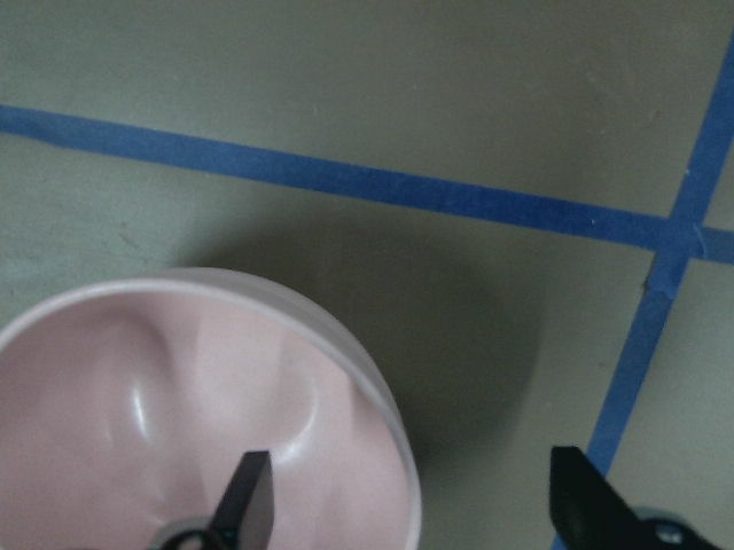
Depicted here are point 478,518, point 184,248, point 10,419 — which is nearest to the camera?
point 10,419

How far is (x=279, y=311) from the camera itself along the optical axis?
0.155 m

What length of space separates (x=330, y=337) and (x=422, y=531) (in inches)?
3.79

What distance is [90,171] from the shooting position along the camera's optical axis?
16.7 centimetres

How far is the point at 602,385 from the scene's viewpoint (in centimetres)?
17.7

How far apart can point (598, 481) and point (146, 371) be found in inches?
5.50

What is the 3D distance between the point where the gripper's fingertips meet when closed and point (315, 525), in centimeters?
3.9

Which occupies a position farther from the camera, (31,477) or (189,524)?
(189,524)

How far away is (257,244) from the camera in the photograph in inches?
6.70

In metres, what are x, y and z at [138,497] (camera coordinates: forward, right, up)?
(0.177, -0.077, -0.074)

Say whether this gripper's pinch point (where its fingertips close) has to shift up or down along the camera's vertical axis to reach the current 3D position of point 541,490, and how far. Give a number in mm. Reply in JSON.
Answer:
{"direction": "down", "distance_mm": 19}

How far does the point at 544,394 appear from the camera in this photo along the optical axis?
179 mm

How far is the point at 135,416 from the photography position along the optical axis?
178 mm

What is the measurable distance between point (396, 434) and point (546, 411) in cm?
7.2

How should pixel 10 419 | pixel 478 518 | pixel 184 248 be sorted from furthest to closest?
1. pixel 478 518
2. pixel 184 248
3. pixel 10 419

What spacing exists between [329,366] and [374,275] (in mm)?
33

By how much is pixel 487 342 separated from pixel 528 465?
51 mm

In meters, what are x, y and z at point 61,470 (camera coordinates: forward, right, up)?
(0.160, -0.093, -0.058)

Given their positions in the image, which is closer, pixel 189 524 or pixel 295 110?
pixel 295 110

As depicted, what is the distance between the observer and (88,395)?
0.539 ft

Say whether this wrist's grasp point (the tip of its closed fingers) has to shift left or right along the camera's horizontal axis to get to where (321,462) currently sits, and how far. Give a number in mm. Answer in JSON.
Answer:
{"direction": "left", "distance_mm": 28}

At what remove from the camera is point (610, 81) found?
5.80 inches

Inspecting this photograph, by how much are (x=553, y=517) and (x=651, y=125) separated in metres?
0.117

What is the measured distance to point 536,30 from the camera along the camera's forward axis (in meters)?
0.145

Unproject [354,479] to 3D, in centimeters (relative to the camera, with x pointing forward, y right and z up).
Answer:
(16.7, -0.4, -6.4)

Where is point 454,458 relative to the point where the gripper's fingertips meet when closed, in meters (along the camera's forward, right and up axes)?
(0.030, 0.019, -0.007)

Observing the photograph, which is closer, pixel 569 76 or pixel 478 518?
pixel 569 76
